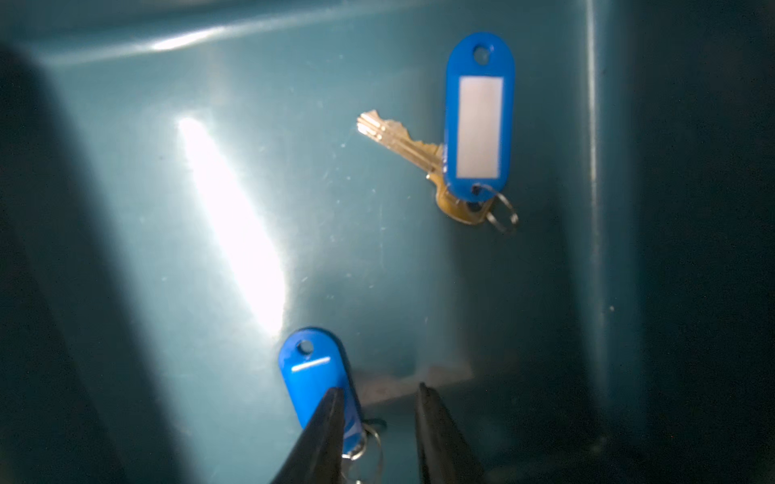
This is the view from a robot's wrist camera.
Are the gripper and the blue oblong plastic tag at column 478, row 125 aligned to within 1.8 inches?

no

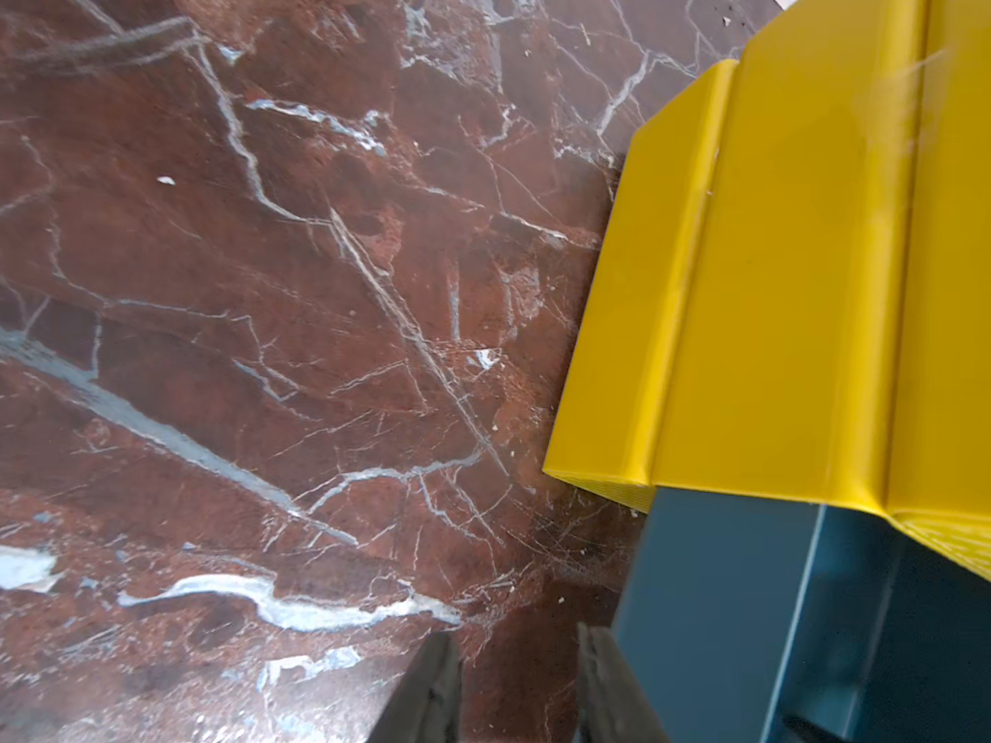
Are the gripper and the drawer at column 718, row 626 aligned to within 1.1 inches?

no

